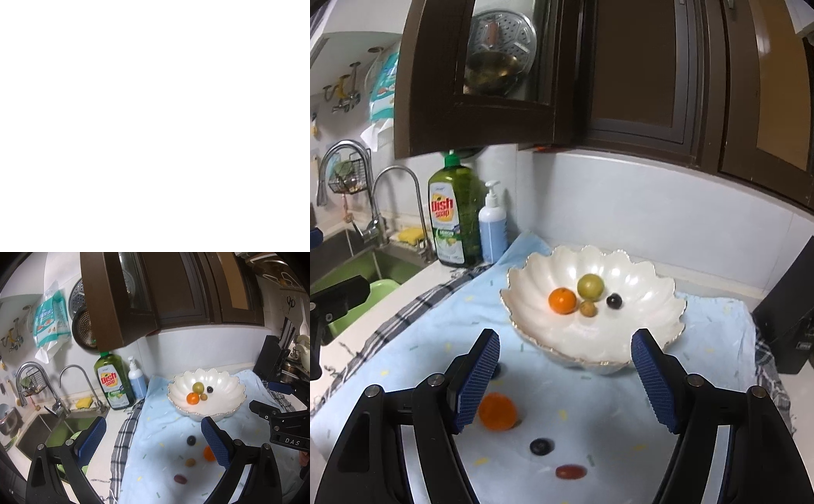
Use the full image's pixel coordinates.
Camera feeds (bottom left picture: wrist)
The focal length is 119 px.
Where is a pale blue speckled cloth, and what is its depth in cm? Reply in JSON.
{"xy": [159, 426], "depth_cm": 35.4}
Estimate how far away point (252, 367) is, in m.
0.477
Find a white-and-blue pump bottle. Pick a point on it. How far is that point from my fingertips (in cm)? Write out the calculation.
Where the fingertips would meet: at (153, 414), depth: about 13.1 cm
White-and-blue pump bottle: at (136, 381), depth: about 45.6 cm
Forward = object depth - fingertip depth = 45.6 - 13.1 = 32.5 cm
Right of the fingertips: about -6.4 cm
Down from the fingertips: about -4.5 cm
Total distance = sqrt(forward^2 + right^2 + down^2) = sqrt(32.5^2 + (-6.4)^2 + (-4.5)^2) = 33.4 cm
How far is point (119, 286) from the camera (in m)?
0.162
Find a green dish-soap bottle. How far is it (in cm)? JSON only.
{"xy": [113, 384], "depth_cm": 41.6}
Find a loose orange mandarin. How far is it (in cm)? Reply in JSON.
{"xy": [208, 453], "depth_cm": 21.4}
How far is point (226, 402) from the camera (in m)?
0.361
